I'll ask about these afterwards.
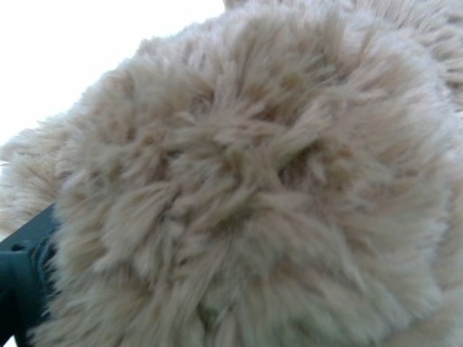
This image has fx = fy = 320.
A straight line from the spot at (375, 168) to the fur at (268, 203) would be 2.2 centimeters long.
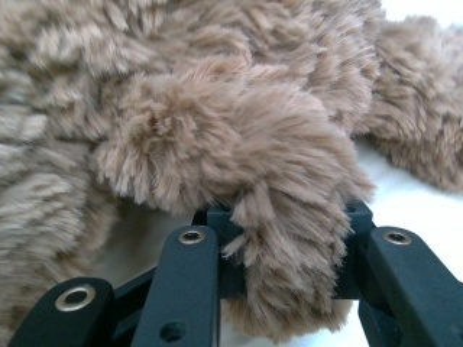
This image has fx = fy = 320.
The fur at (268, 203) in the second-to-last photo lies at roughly 6.0 centimeters from the camera.
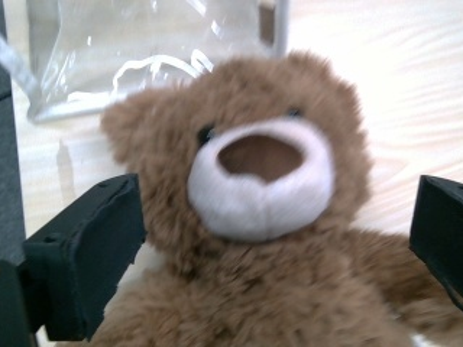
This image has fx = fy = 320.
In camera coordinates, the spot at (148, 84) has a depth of 25.9 centimeters.
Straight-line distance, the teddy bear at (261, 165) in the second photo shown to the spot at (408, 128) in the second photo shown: 11.2 centimeters.
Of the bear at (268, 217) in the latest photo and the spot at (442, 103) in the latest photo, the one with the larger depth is the spot at (442, 103) in the latest photo.
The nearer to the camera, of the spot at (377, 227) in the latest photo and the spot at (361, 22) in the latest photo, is the spot at (377, 227) in the latest photo.
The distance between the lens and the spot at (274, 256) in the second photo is 8.1 centimeters.
